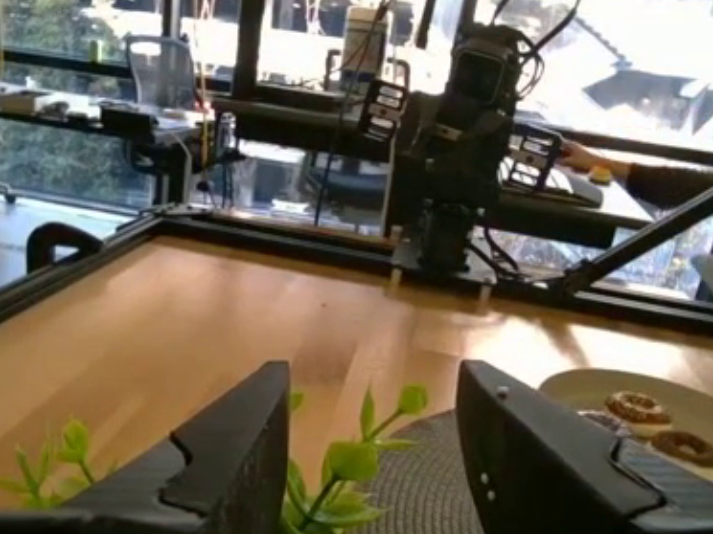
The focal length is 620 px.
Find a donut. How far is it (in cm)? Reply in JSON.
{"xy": [631, 406], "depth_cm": 47.6}
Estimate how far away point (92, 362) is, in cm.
47.7
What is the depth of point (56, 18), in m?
2.554
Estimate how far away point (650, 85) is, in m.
2.640
